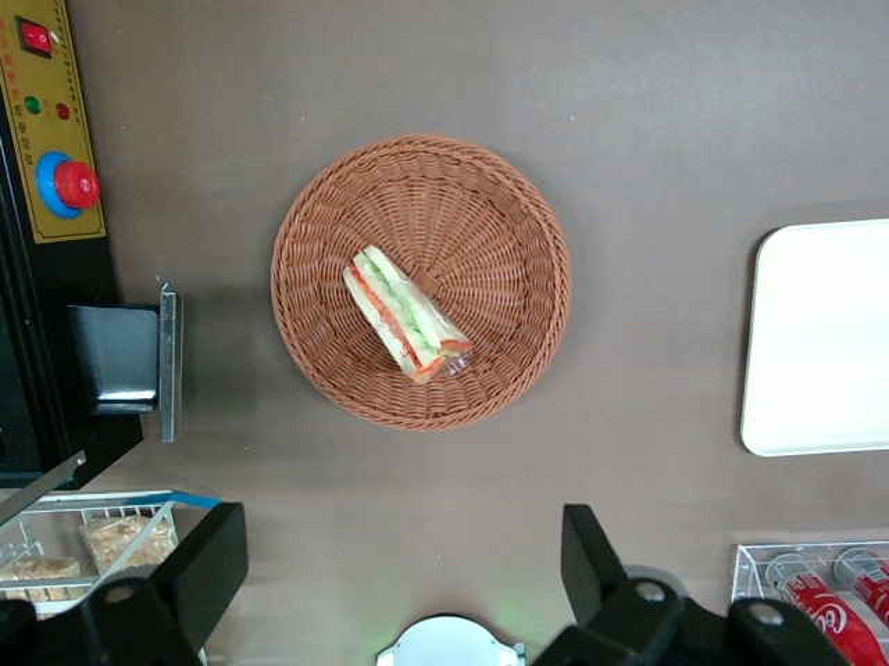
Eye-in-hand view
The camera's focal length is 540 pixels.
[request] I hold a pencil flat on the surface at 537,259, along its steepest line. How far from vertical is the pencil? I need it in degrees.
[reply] 31
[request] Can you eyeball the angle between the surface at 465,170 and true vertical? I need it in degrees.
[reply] 30
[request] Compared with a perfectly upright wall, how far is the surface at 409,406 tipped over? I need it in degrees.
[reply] 33
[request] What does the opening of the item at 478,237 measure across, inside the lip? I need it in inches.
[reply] 10.8
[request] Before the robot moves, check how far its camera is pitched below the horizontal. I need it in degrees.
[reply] 74
